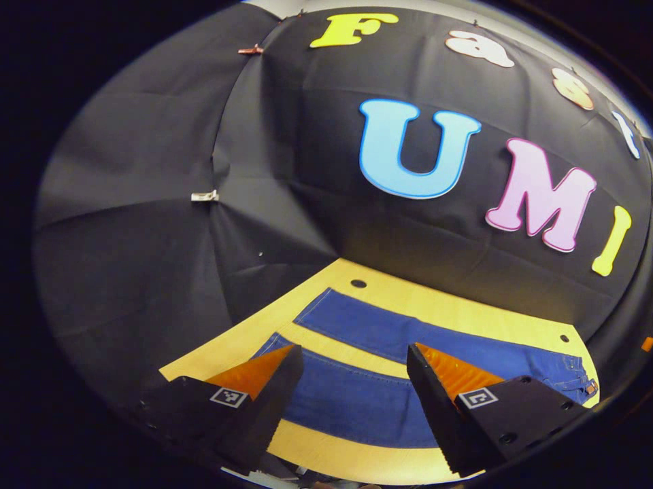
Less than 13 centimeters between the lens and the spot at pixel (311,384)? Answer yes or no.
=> no
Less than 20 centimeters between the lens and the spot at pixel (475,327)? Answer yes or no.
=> no
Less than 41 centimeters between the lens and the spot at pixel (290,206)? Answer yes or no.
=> no
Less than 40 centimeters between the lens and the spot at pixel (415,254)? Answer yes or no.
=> no
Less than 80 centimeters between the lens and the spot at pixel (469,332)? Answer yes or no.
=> yes
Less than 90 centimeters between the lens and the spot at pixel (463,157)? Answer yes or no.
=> yes
